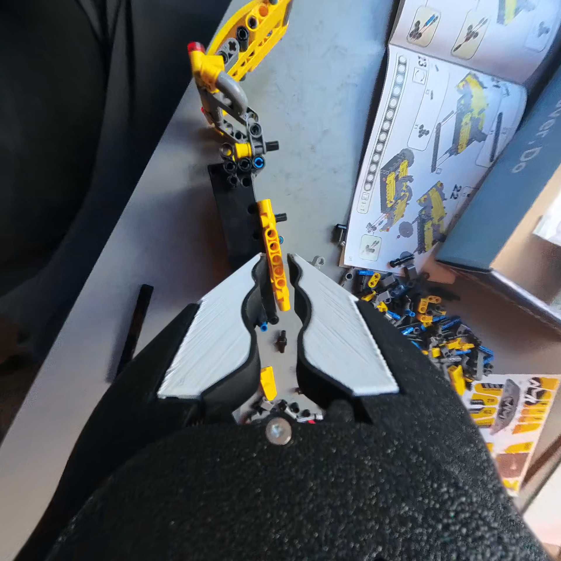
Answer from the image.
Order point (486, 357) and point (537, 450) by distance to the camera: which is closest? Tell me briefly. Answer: Should be point (486, 357).
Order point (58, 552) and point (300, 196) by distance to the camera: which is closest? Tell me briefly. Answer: Should be point (58, 552).
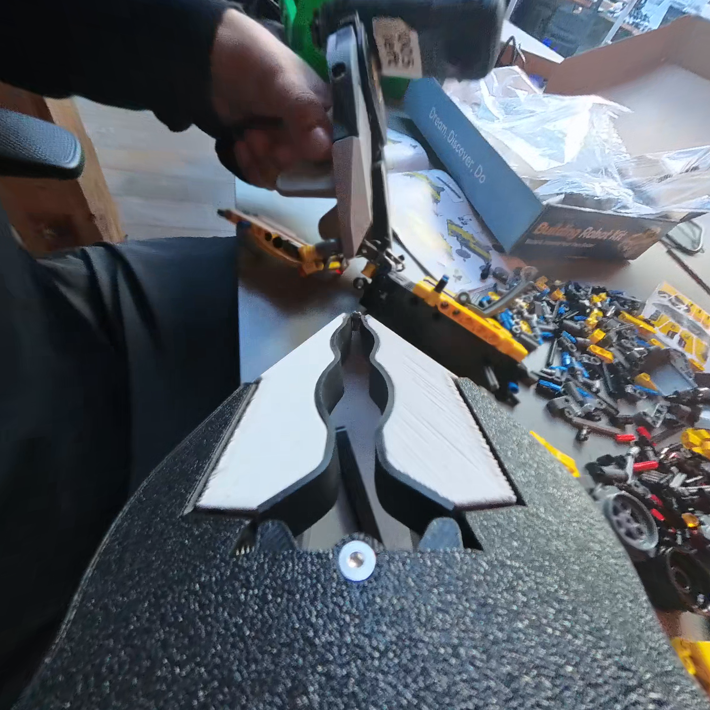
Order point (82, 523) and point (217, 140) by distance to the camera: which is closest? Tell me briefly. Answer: Should be point (82, 523).
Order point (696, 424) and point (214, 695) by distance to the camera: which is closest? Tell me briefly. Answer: Should be point (214, 695).
